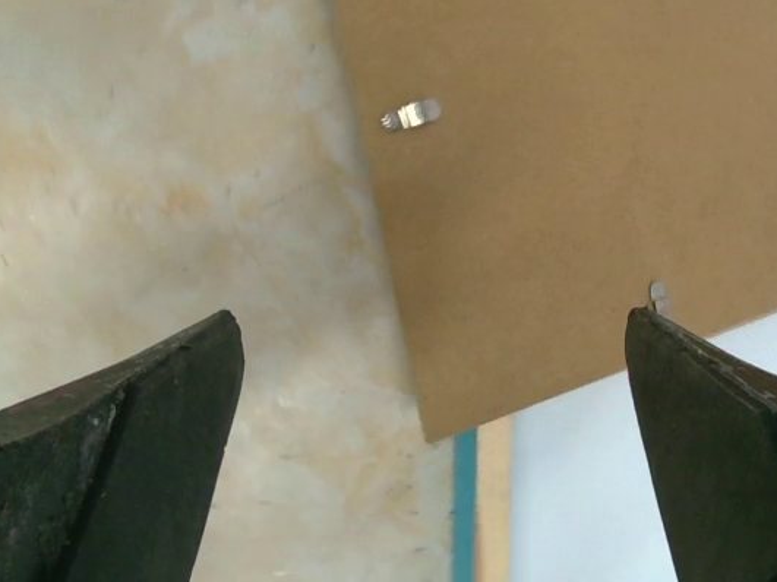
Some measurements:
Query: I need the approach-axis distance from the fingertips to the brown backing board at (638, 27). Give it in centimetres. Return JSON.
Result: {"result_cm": 15.6}
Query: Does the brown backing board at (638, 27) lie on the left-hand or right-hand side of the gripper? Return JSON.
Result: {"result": "right"}
